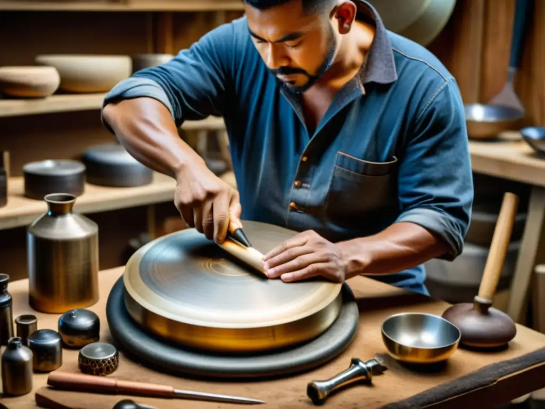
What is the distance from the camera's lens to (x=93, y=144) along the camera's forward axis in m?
3.91

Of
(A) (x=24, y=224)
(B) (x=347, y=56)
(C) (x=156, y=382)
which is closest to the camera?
(C) (x=156, y=382)

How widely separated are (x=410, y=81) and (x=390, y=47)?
4.4 inches

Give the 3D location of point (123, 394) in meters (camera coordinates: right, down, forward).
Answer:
(-0.28, 0.35, 1.36)

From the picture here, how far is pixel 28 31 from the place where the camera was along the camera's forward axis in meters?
3.58

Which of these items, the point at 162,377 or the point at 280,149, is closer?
the point at 162,377

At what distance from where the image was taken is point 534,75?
12.6 ft

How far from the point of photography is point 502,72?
3996 mm

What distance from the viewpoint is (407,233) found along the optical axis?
1.80 m

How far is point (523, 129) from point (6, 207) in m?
2.37

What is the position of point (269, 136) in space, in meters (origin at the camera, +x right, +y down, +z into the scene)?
(-0.01, -0.20, 2.17)

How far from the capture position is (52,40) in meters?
3.67

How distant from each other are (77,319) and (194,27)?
289 centimetres

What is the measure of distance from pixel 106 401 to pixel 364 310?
0.68m

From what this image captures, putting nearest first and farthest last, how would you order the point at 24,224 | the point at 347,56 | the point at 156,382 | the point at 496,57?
1. the point at 156,382
2. the point at 347,56
3. the point at 24,224
4. the point at 496,57

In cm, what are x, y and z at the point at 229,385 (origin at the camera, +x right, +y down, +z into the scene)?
(-8, 34, 139)

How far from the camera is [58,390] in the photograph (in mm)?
1359

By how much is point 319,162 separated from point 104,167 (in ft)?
5.68

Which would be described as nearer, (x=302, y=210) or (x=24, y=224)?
(x=302, y=210)

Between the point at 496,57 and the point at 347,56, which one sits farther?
the point at 496,57

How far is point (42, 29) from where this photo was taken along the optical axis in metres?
3.62

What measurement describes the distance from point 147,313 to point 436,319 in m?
0.62

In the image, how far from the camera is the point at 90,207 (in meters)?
3.37
